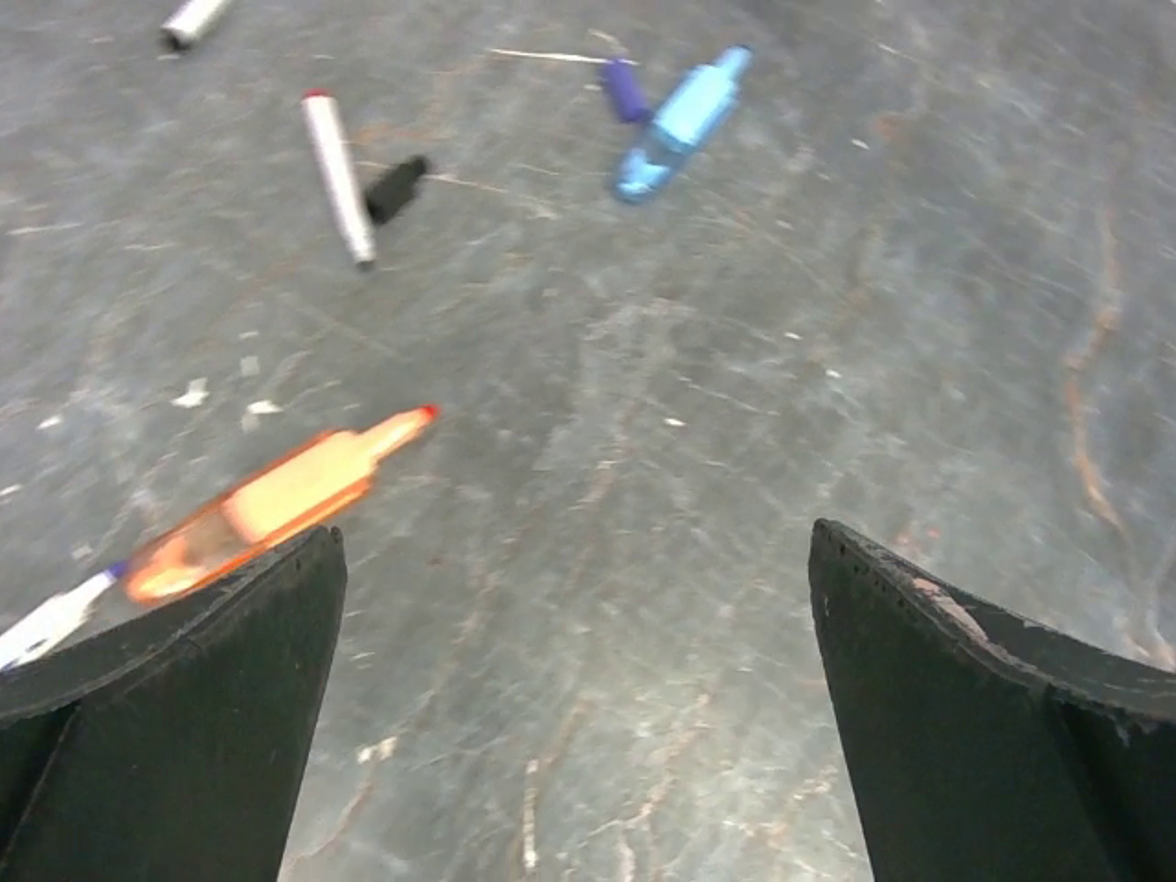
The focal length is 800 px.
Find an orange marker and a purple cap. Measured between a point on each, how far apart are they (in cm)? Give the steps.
Orange marker: at (311, 482), depth ≈ 27.4 cm
Purple cap: at (620, 81), depth ≈ 37.0 cm
Offset across the image ≈ 21.4 cm
Depth offset = 37.0 - 27.4 = 9.6 cm
Straight-line distance = sqrt(offset across the image^2 + depth offset^2) = sqrt(21.4^2 + 9.6^2) = 23.5 cm
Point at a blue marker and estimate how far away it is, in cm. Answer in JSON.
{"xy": [701, 101], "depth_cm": 36.9}
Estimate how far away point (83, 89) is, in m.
0.318
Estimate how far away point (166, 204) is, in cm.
31.0
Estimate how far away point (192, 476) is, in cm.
27.9
